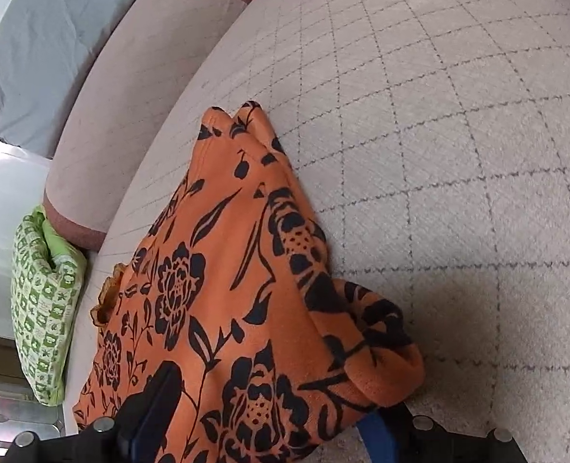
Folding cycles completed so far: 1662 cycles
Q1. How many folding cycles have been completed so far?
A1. So far, 1662 folding cycles have been completed.

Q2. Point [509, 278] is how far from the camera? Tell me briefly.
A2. I'd estimate 7.5 cm.

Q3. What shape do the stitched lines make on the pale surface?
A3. The stitched lines form a grid of roughly square or diamond shapes.

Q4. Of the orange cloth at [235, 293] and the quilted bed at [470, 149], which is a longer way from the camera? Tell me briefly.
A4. the orange cloth

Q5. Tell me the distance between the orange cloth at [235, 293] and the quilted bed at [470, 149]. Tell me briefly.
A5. Roughly 12.1 cm.

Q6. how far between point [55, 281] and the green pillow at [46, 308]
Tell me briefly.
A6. 7.6 cm

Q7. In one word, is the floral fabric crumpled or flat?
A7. Crumpled

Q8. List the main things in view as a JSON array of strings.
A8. ["patterned cloth", "quilted surface", "green and white patterned fabric item", "gripper fingers"]

